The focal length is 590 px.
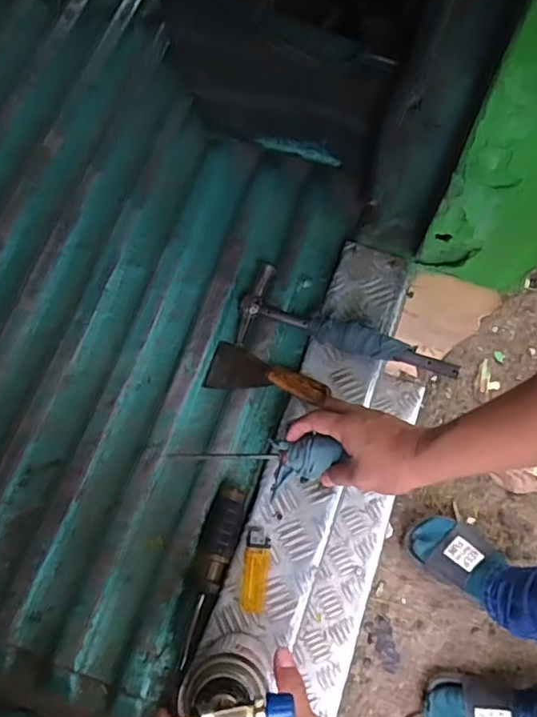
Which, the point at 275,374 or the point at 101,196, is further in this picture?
the point at 101,196

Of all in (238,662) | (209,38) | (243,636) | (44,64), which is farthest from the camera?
(44,64)

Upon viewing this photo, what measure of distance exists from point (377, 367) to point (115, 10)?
2.113 ft

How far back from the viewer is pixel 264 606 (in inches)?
23.01

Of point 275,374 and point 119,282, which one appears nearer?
point 275,374

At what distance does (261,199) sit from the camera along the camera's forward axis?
2.418 ft

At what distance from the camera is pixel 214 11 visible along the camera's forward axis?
58.6 centimetres

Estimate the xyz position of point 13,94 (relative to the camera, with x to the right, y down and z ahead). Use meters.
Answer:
(-0.340, -0.351, 0.798)

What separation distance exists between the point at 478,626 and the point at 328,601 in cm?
35.2

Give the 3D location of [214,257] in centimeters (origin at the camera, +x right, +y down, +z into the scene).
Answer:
(-6.5, -12.2, 72.3)

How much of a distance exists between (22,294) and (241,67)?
36.1cm

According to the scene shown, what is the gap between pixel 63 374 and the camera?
0.677 metres

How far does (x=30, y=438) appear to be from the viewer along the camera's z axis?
25.70 inches

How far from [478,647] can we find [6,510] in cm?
80.7

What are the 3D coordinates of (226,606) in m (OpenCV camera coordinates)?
(-0.041, 0.246, 0.582)

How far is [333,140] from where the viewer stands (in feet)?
2.316

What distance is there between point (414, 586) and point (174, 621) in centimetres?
58.3

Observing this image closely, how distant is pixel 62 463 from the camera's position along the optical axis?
65.0 centimetres

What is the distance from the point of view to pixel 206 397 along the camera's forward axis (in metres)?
0.679

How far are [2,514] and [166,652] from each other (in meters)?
0.225

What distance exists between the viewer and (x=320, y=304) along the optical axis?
0.697m

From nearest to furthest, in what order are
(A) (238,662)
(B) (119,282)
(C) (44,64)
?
(A) (238,662) → (B) (119,282) → (C) (44,64)
